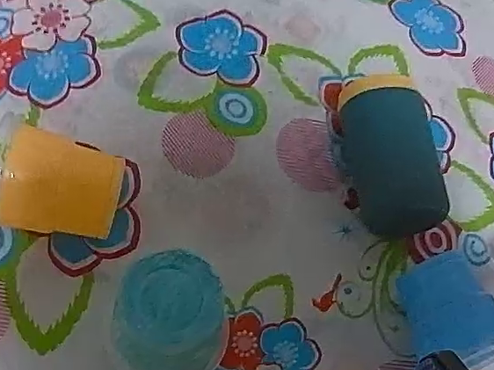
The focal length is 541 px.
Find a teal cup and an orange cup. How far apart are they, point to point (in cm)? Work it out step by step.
Teal cup: at (171, 317), depth ~ 25.9 cm
Orange cup: at (61, 181), depth ~ 31.2 cm
Offset in the image plane ~ 9.4 cm
Depth offset = 31.2 - 25.9 = 5.3 cm
Straight-line distance = sqrt(offset in the image plane**2 + depth offset**2) = sqrt(9.4**2 + 5.3**2) = 10.8 cm
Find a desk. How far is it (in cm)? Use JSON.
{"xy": [91, 1], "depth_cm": 45.6}
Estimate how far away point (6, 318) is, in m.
0.33
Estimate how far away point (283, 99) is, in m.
0.42
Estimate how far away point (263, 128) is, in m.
0.41
